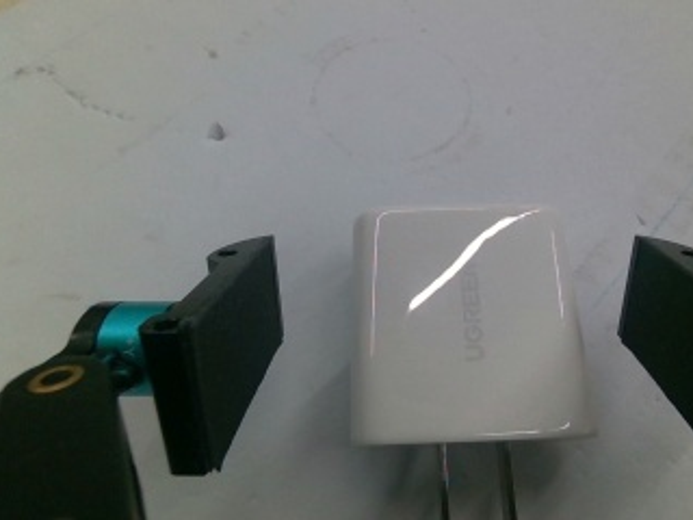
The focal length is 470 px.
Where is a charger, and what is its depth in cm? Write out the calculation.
Pixel: (468, 362)
Edges: (354, 361), (581, 361)
Span in the image = 581 - 354 = 227 px
True span ≈ 4.3 cm
Depth = focal length · true span / span in the image = 470 · 4.3 / 227 = 8.9 cm
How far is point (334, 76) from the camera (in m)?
0.15
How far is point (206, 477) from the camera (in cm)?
10.4
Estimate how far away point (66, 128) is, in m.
0.14
